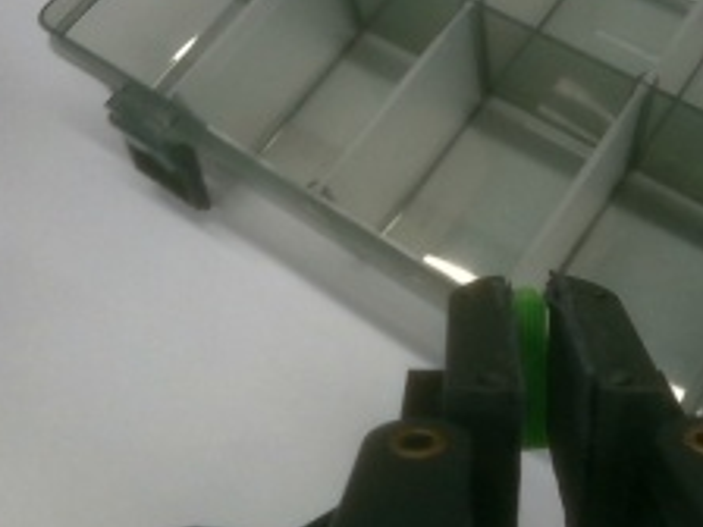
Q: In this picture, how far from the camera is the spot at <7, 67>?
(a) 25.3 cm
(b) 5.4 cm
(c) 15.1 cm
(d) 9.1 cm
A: (a)
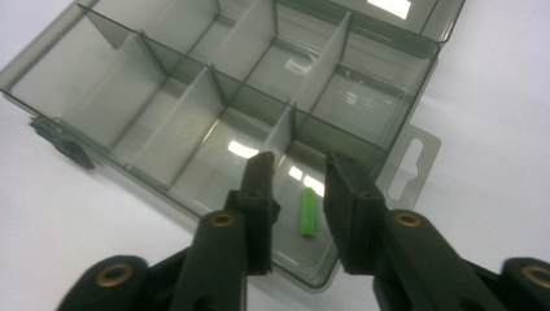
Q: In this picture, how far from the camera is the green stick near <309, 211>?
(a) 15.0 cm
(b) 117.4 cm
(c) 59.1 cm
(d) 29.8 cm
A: (a)
